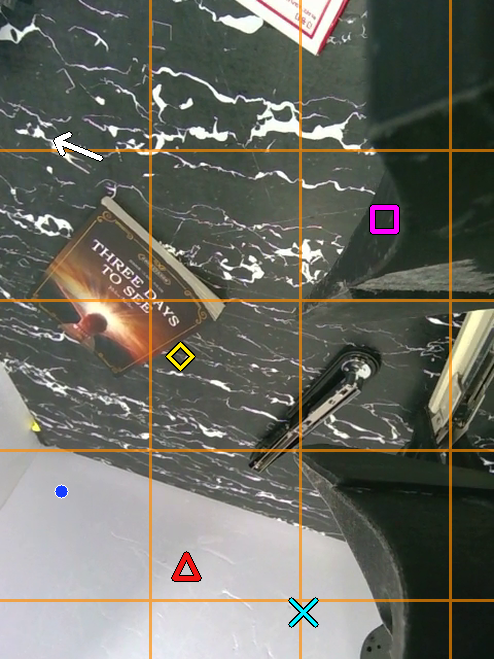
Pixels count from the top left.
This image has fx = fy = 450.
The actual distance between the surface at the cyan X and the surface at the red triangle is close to two hundred twenty-one millimetres.
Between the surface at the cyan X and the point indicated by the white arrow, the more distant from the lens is the surface at the cyan X.
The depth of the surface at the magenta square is seventy-four millimetres.
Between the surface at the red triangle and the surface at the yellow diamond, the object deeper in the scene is the surface at the red triangle.
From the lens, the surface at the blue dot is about eight hundred fifty-four millimetres away.
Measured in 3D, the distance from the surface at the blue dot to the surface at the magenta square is nine hundred thirty-four millimetres.
